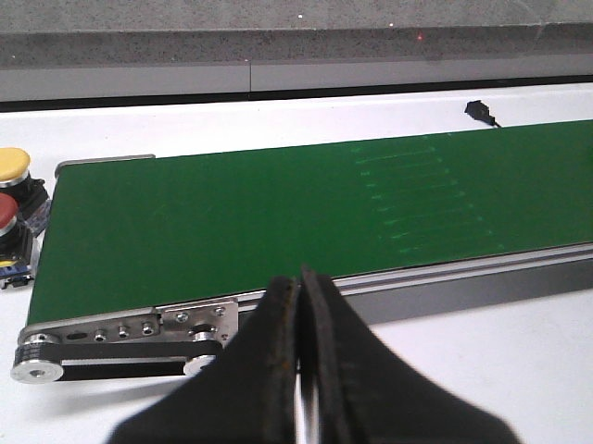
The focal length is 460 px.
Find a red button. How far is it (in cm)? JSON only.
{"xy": [6, 221], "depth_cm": 33.4}
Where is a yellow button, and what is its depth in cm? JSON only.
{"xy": [14, 166], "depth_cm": 37.2}
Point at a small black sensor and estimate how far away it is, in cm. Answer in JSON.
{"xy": [481, 110], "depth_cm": 60.1}
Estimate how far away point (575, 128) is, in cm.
47.4
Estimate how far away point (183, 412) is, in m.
0.058
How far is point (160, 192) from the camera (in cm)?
36.8
